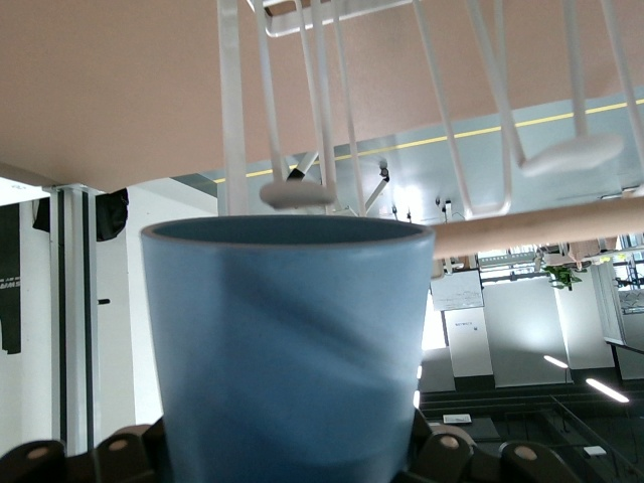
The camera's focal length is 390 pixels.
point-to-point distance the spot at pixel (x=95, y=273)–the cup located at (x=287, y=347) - 56.8 cm
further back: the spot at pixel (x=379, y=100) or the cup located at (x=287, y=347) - the spot at pixel (x=379, y=100)
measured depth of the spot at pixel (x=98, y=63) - 27.6 cm
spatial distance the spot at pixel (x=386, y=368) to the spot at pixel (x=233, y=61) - 17.3 cm
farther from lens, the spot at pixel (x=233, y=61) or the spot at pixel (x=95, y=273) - the spot at pixel (x=95, y=273)
